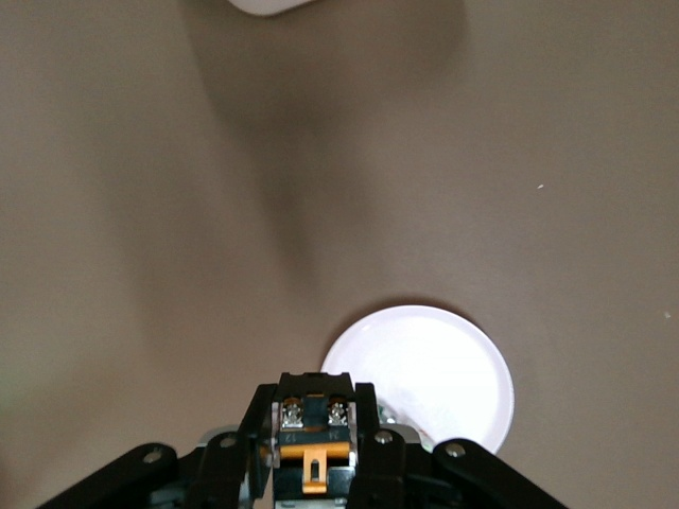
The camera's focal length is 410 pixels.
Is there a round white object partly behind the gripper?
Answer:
Yes, a round white object is partly hidden by the gripper.
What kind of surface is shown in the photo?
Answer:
It is a smooth, flat, brownish-grey surface.
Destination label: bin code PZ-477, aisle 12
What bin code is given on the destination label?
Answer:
PZ-477
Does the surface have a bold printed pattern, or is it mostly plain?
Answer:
It is mostly plain, with soft shadows and a couple of tiny pale specks.
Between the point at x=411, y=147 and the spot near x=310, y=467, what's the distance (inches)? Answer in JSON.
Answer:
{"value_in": 12.6}
